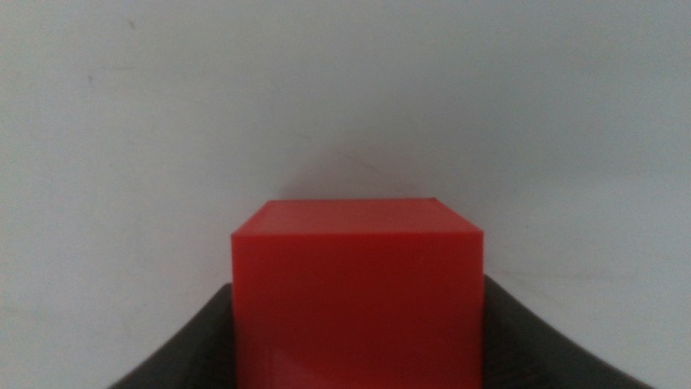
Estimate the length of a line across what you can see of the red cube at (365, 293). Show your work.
Actual size ≈ 5.2 cm
Edge pixels: (233, 295), (482, 293)
Size in pixels = √((482 - 233)² + (295 - 293)²) = 249 px
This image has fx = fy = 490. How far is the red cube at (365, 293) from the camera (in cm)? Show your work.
Distance from the camera = focal length × actual size / size in pixels = 490 × 5.2 / 249 = 10.2 cm
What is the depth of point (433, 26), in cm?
15.3
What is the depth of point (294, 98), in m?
0.151
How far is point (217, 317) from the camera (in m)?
0.099
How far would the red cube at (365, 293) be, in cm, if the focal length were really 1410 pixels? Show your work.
Distance from the camera = focal length × actual size / size in pixels = 1410 × 5.2 / 249 = 29.4 cm
